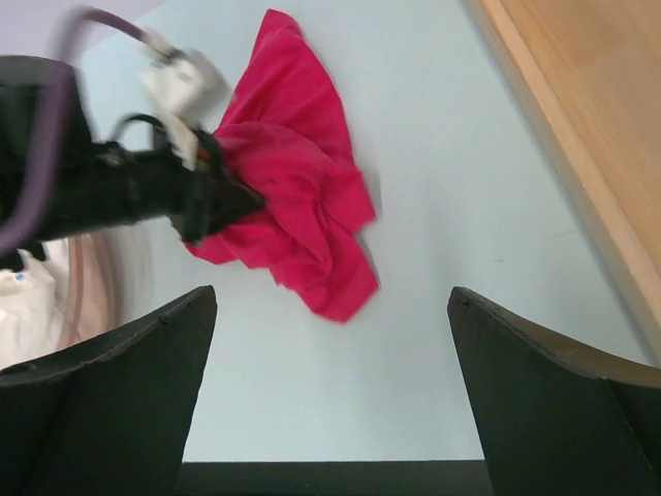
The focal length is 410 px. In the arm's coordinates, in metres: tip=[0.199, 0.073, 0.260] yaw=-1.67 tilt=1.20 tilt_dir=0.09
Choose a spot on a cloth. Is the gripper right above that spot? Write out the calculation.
Cloth: pixel (283, 133)
Spot straight below the gripper: (456, 334)
Error right in the image ≈ -0.152 m
Error up in the image ≈ 0.212 m
Image right, in the arm's axes = (cos(yaw), sin(yaw)) = (cos(-1.67), sin(-1.67)) = (-0.099, -0.995)
Image up, in the arm's axes = (-sin(yaw), cos(yaw)) = (0.995, -0.099)
Move = error right × image right + error up × image up = -0.152 × (-0.099, -0.995) + 0.212 × (0.995, -0.099) = (0.226, 0.130) m
Goal = tip + move = (0.199, 0.073) + (0.226, 0.130) = (0.425, 0.203) m
Distance to move = √(0.226² + 0.130²) = 0.261 m
Lined up (within 0.02 m)? 0.261 ≥ 0.02, so no
